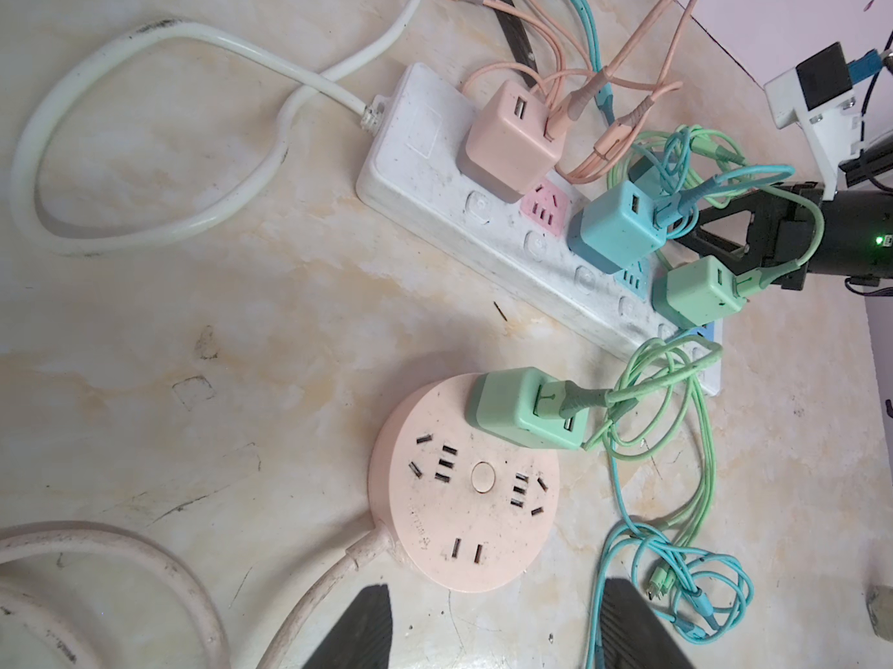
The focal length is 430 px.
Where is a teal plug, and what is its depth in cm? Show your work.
Location: (613, 233)
Opposite edges: (596, 198), (635, 261)
Size in pixels = √((635 − 596)² + (261 − 198)²) = 74 px
Real size ≈ 4.4 cm
Depth = focal length × real size / size in pixels = 430 × 4.4 / 74 = 25.6 cm
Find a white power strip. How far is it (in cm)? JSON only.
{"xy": [505, 238], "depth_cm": 25.2}
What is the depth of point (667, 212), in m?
0.245
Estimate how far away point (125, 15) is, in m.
0.190
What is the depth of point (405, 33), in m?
0.273
